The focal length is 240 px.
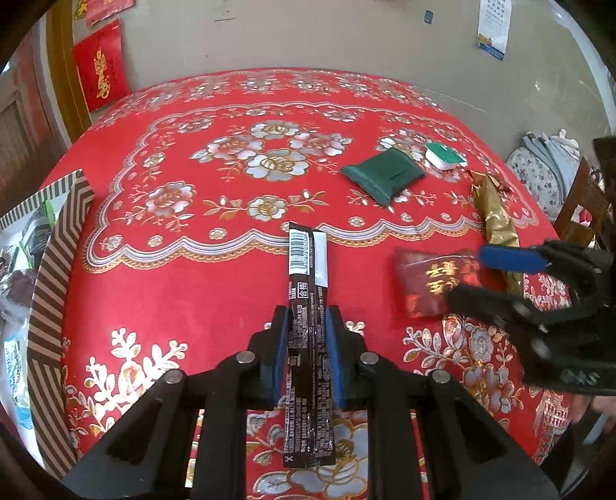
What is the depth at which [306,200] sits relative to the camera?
18.4 cm

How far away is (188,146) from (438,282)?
26.8 cm

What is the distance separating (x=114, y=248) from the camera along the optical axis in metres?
0.141

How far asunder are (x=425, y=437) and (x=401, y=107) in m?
0.483

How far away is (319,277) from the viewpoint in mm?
134

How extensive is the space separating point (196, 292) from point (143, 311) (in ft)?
0.128

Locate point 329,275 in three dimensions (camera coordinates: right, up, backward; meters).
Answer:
(0.016, -0.013, -0.148)

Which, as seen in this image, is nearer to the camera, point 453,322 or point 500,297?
point 500,297

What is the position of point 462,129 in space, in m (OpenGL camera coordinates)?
(0.334, 0.265, -0.367)

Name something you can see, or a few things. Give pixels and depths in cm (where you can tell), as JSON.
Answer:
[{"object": "red tablecloth", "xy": [216, 277], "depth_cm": 13.9}, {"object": "wooden chair", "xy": [581, 208]}, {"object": "striped box", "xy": [58, 262]}, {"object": "long black snack stick", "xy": [308, 292], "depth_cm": 12.5}]

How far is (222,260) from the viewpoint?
0.146 m

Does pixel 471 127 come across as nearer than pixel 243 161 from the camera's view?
No

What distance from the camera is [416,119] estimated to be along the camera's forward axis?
1.110 feet

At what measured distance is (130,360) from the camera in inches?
3.96

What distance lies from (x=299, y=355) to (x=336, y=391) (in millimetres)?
38

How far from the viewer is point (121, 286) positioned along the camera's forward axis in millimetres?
126

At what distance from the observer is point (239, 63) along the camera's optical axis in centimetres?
44.3

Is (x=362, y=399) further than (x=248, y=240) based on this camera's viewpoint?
No
